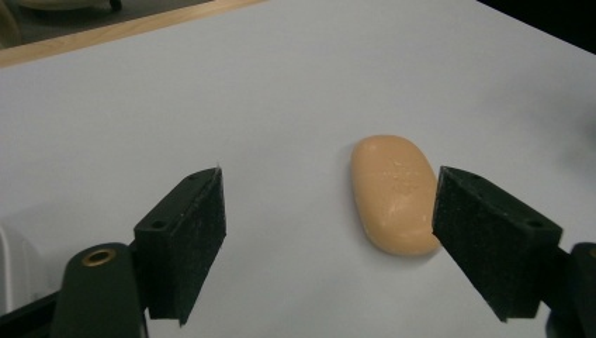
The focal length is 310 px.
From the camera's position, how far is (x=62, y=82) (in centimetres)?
28.0

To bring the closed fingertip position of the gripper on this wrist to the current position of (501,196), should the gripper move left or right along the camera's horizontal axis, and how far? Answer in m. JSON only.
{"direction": "right", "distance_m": 0.043}

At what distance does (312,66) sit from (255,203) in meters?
0.168

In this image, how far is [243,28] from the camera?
0.350m

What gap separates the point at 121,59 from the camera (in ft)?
1.000

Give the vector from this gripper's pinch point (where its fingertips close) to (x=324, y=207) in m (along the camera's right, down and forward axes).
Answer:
(0.008, 0.019, 0.099)

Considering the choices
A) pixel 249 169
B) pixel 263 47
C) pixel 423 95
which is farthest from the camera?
pixel 263 47

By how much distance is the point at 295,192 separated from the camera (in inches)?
8.63

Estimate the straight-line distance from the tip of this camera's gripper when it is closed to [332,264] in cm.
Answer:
9.1

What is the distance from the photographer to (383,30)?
0.363 m

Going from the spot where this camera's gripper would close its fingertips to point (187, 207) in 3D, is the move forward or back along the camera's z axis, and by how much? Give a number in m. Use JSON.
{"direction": "back", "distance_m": 0.039}

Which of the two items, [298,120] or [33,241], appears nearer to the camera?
[33,241]

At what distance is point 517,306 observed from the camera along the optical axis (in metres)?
0.069

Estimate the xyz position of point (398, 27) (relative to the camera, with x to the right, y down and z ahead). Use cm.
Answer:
(12.2, -17.2, 37.0)

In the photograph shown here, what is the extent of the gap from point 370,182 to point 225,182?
102 mm

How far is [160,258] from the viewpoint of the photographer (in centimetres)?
6.6

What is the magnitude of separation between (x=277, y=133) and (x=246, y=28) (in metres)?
0.169

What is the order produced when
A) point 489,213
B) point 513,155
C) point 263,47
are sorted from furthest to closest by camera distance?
1. point 263,47
2. point 513,155
3. point 489,213

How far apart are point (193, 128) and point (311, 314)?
6.67 inches

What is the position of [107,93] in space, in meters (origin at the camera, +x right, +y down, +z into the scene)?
(-0.173, -0.068, 0.274)

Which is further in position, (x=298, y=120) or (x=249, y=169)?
(x=298, y=120)

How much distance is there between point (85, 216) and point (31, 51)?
23.8cm

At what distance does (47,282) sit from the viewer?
0.172m

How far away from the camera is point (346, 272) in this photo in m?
0.186

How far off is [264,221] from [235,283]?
4.3 centimetres

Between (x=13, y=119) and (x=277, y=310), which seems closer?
(x=277, y=310)

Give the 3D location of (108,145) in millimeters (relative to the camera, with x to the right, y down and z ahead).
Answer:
(-148, -18, 238)
